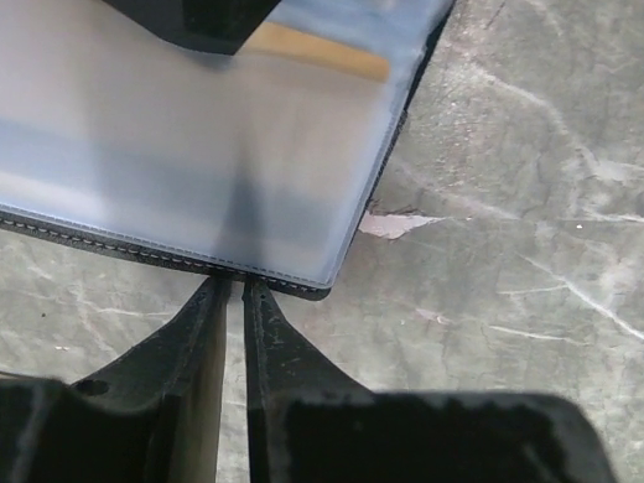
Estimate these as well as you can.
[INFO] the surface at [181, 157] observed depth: 0.122m
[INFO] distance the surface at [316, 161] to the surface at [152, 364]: 0.064m
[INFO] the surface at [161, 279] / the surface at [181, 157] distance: 0.042m
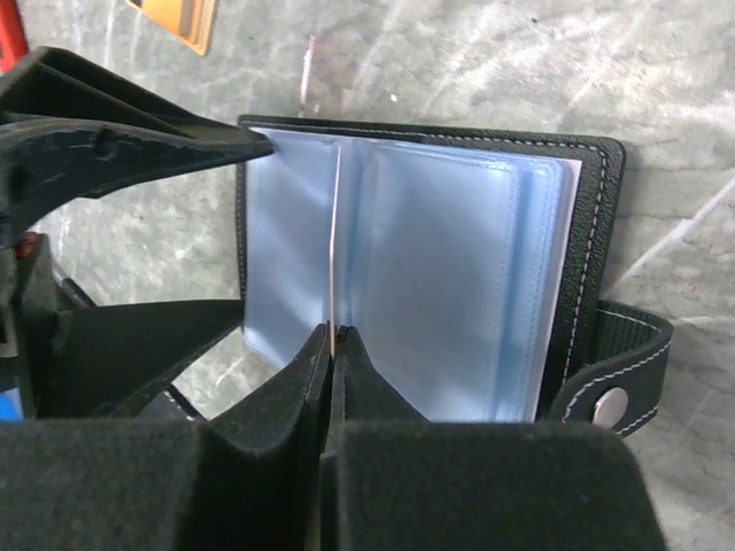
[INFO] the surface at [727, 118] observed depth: 0.109m
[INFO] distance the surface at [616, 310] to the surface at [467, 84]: 0.076m
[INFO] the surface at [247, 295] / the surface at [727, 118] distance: 0.184m
